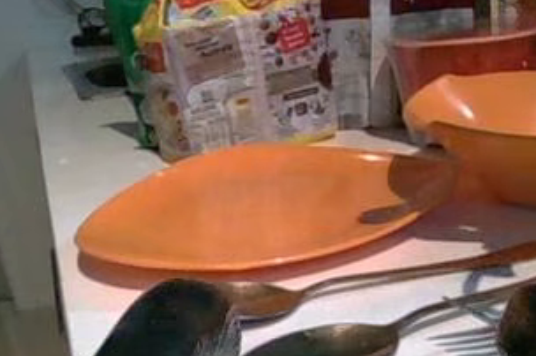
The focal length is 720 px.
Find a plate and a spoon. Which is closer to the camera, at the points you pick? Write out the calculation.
Plate: pixel (238, 208), depth ≈ 49.0 cm
Spoon: pixel (332, 351), depth ≈ 29.2 cm
Comparison: 29.2 < 49.0
Answer: spoon
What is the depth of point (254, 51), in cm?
57.9
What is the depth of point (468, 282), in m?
0.35
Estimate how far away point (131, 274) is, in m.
0.40
